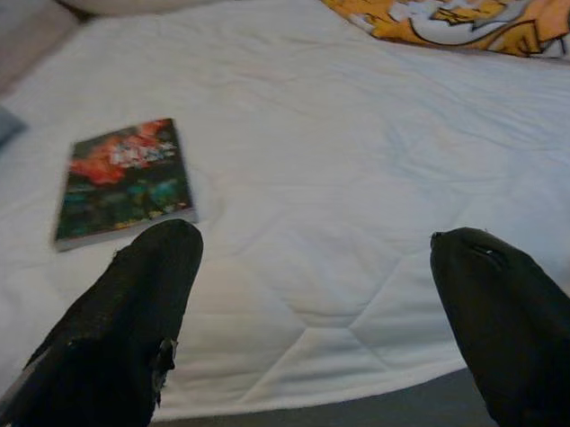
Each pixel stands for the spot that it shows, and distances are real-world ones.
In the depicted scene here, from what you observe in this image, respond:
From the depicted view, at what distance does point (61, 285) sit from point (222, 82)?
444 millimetres

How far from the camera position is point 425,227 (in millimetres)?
358

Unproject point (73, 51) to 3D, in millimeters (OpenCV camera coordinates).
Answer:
(-506, -387, 880)

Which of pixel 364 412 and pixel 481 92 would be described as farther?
pixel 481 92

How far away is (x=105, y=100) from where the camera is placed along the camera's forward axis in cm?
64.2

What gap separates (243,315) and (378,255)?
135 mm

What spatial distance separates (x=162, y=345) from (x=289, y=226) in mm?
303

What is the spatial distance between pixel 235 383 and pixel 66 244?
0.218 metres

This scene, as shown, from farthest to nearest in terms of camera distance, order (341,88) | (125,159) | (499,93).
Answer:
(341,88), (499,93), (125,159)

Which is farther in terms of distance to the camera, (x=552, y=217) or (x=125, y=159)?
(x=125, y=159)

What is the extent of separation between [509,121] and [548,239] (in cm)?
19.9

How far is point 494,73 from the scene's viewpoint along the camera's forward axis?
1.866 ft

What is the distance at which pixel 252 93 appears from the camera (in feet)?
2.002

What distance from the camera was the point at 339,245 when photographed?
35.4 cm

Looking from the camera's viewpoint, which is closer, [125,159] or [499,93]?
[125,159]

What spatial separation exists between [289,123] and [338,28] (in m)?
0.419

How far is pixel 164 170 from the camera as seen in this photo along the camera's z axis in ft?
1.433

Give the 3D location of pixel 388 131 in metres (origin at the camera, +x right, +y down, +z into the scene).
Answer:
(0.137, -0.107, 0.482)

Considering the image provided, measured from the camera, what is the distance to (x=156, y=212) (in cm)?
38.7

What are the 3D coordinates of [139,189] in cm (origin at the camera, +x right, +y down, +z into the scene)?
(-16.4, -2.7, 41.6)

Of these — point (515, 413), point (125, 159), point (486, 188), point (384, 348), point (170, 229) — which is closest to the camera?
point (515, 413)

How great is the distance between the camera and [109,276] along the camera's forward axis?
0.231 feet

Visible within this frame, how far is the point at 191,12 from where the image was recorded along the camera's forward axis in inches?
40.68
